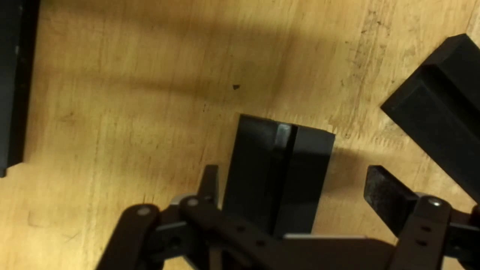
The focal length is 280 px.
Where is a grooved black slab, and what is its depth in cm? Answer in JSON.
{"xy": [282, 151], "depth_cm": 18.4}
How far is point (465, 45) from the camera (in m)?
0.171
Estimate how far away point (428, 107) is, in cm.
17.9
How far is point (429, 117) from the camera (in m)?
0.181
